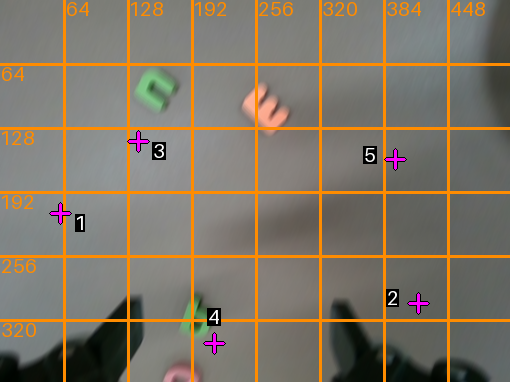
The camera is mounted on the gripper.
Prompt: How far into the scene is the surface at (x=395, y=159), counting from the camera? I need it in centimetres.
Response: 24.5 centimeters.

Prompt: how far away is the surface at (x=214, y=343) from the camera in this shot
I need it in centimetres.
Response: 28.4 centimeters.

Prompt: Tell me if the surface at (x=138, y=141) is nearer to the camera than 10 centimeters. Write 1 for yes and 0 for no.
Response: 0

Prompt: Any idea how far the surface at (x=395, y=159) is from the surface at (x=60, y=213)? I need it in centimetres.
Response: 27.6 centimeters.

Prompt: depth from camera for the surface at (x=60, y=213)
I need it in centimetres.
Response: 26.8 centimeters.

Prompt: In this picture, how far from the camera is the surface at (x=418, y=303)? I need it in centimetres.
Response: 26.6 centimeters.

